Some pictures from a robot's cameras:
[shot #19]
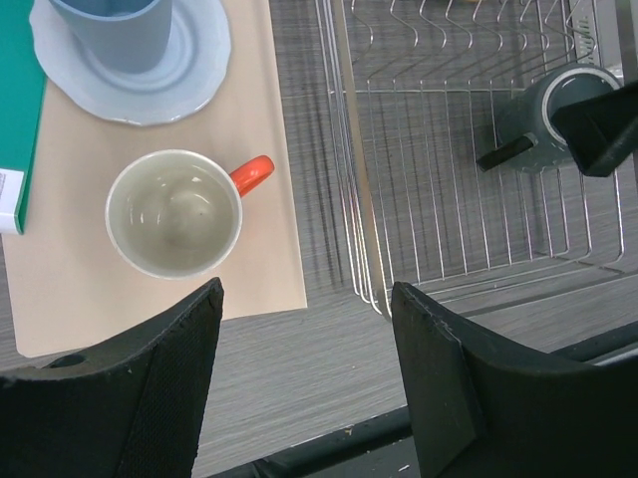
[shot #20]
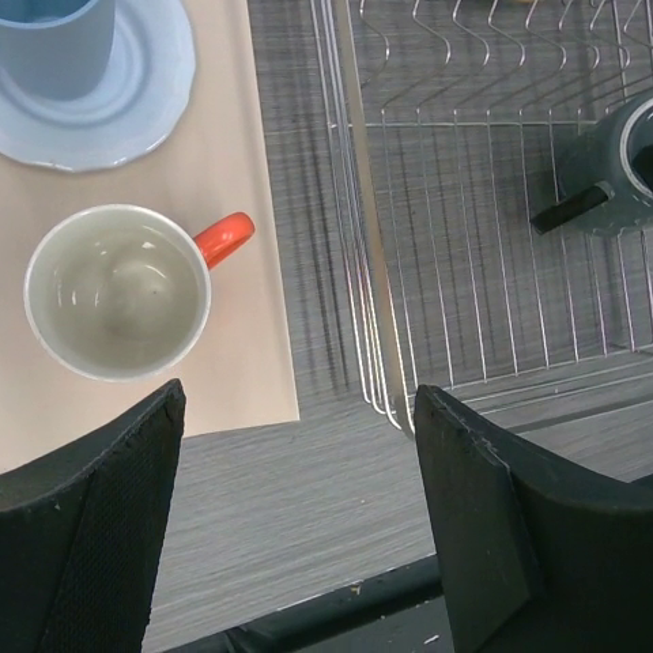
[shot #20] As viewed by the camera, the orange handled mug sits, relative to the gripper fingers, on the left.
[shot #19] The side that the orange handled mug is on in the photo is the left.
